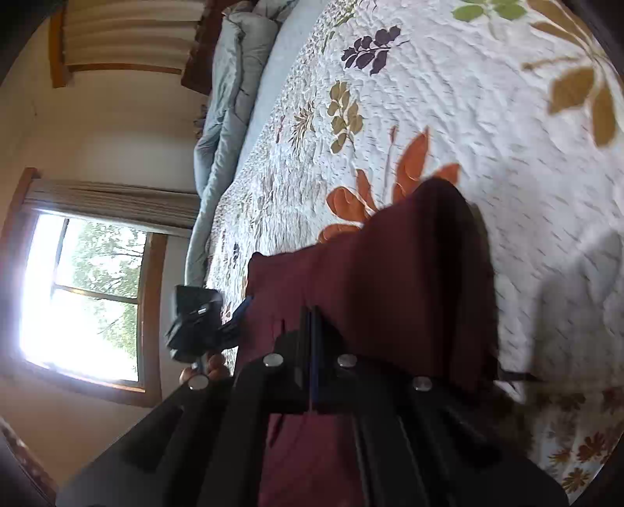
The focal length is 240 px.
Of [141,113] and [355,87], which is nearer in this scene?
[355,87]

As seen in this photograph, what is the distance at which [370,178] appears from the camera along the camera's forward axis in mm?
186

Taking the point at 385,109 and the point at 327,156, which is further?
the point at 327,156

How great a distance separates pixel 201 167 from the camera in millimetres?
1217

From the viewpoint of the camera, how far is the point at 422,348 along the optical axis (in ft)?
0.264

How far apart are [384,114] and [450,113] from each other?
73 millimetres

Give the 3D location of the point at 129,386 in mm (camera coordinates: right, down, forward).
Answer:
(-1480, 1047, 1276)

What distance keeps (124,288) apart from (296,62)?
1.959 m

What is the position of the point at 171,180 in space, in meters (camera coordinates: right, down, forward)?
(-1.223, -0.654, 1.727)

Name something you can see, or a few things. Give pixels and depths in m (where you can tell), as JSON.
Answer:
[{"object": "rumpled pale-blue duvet", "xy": [230, 101], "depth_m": 0.920}, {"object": "bright wood-framed window", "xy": [85, 300]}]

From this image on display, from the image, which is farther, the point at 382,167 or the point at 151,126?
the point at 151,126

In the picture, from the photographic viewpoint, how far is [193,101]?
5.515 ft

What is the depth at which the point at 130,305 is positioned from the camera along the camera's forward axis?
1485mm

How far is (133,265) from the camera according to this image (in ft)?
5.128

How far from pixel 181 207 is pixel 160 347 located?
111.5 cm

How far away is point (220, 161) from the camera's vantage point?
992 millimetres

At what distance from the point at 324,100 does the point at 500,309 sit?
31.2 centimetres

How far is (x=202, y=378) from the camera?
0.214 ft
